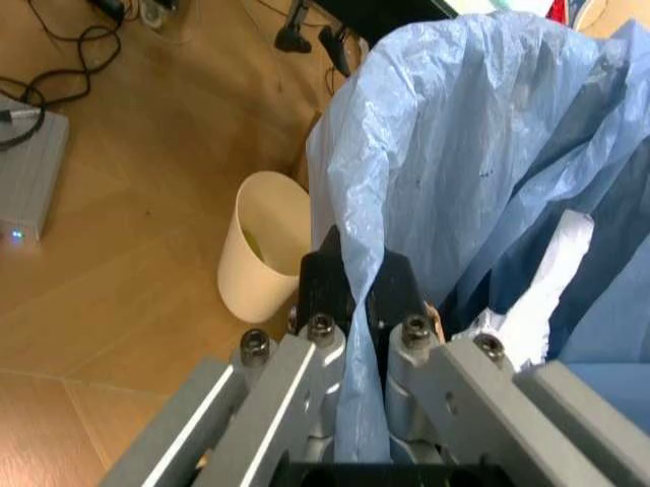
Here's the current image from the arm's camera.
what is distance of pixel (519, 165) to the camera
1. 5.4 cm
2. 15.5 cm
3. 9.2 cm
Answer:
2
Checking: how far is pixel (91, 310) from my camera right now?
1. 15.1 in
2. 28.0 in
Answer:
2
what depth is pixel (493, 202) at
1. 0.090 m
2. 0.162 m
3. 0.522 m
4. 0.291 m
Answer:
2
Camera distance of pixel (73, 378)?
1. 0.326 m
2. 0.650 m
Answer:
2
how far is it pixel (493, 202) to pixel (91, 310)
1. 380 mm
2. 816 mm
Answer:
2
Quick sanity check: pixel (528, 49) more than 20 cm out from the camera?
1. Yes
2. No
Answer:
2
